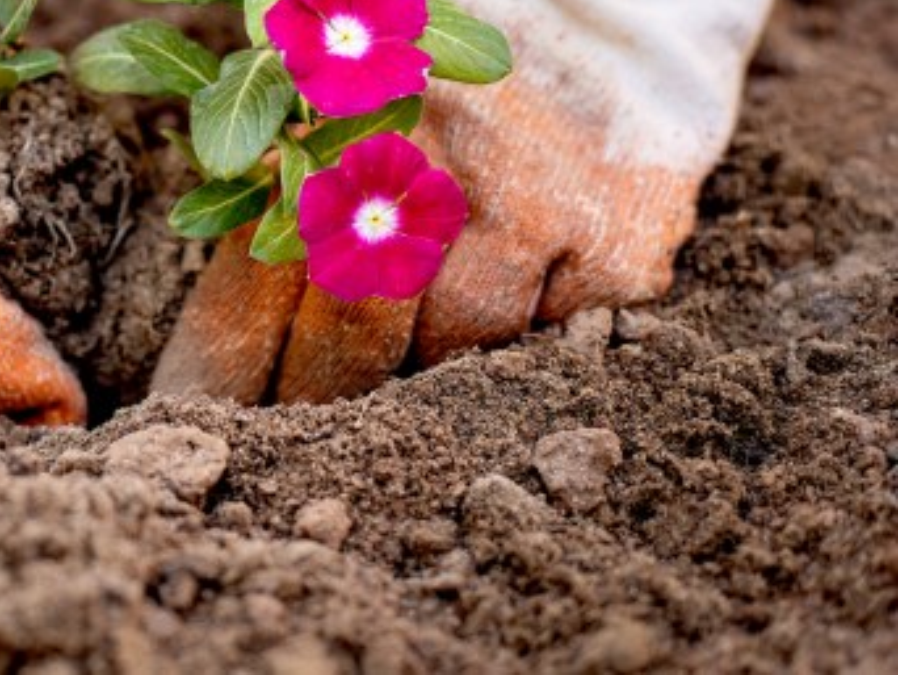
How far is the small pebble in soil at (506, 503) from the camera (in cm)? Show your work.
Opposite edges: (462, 502), (551, 511)
Physical span ~ 2.2 cm
Apparent span = sqrt((551 - 462)**2 + (511 - 502)**2) = 89 px
Focal length ~ 3670 px
Depth = focal length * physical span / apparent span = 3670 * 2.2 / 89 = 90.7 cm
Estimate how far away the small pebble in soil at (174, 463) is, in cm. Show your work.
Opposite edges: (111, 442), (219, 481)
Physical span ~ 2.8 cm
Apparent span = sqrt((219 - 111)**2 + (481 - 442)**2) = 115 px
Depth = focal length * physical span / apparent span = 3670 * 2.8 / 115 = 89.4 cm
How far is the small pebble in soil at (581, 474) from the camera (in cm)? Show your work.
Opposite edges: (530, 458), (622, 458)
Physical span ~ 2.3 cm
Apparent span = 622 - 530 = 92 px
Depth = focal length * physical span / apparent span = 3670 * 2.3 / 92 = 91.8 cm
